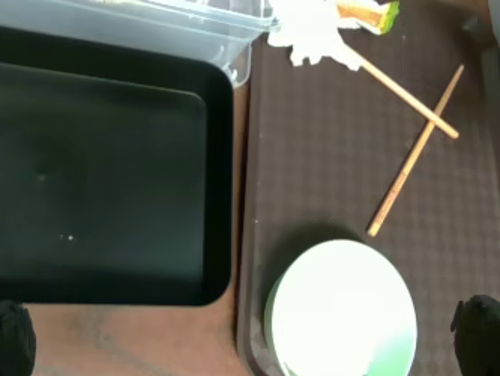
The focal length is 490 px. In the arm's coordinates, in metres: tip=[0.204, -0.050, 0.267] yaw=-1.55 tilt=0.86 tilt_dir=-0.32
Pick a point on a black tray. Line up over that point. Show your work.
Black tray: at (5, 172)
Going straight down, the gripper lands at: (94, 322)
Offset right in the picture ~ -0.073 m
Offset up in the picture ~ 0.102 m
Picture right, in the arm's axes = (cos(yaw), sin(yaw)) = (cos(-1.55), sin(-1.55)) = (0.021, -1.000)
Picture up, in the arm's axes = (-sin(yaw), cos(yaw)) = (1.000, 0.021)
Move = offset right * picture right + offset up * picture up = -0.073 * (0.021, -1.000) + 0.102 * (1.000, 0.021) = (0.100, 0.075) m
New position = tip + move = (0.204, -0.050) + (0.100, 0.075) = (0.304, 0.025) m
Distance to move = sqrt(0.100**2 + 0.075**2) = 0.125 m
Already lined up (within 0.02 m)? 0.125 >= 0.02, so no
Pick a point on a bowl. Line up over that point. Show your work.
Bowl: at (338, 313)
Going straight down, the gripper lands at: (94, 322)
Offset right in the picture ~ 0.185 m
Offset up in the picture ~ 0.009 m
Picture right, in the arm's axes = (cos(yaw), sin(yaw)) = (cos(-1.55), sin(-1.55)) = (0.021, -1.000)
Picture up, in the arm's axes = (-sin(yaw), cos(yaw)) = (1.000, 0.021)
Move = offset right * picture right + offset up * picture up = 0.185 * (0.021, -1.000) + 0.009 * (1.000, 0.021) = (0.013, -0.185) m
New position = tip + move = (0.204, -0.050) + (0.013, -0.185) = (0.217, -0.235) m
Distance to move = sqrt(0.013**2 + (-0.185)**2) = 0.185 m
Already lined up (within 0.02 m)? 0.185 >= 0.02, so no
